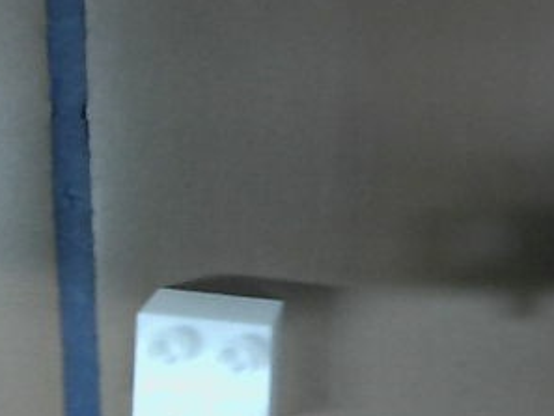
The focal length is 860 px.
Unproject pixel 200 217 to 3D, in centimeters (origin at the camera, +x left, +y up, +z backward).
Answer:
(1.9, -0.2, -21.4)

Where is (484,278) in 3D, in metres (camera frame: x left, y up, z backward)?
(-0.049, -0.017, -0.206)

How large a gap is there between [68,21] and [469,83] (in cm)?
9.7

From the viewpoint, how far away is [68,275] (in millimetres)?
223

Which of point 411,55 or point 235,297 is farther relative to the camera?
point 235,297

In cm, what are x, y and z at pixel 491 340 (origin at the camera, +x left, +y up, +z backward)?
(-5.1, -3.2, -20.9)

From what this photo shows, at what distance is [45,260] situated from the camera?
0.732 ft

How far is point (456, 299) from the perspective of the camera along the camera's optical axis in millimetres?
208

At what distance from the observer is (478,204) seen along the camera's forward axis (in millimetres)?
202

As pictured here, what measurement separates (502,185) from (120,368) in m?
0.11

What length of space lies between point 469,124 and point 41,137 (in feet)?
0.34

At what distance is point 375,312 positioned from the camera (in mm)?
212

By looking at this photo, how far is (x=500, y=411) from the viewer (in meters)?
0.21

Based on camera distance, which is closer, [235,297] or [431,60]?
[431,60]

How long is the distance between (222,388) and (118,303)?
3.5 cm

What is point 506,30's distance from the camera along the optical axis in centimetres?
19.2

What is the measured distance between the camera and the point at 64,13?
20.8cm

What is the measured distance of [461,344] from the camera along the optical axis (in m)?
0.21

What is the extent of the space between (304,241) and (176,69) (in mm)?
52
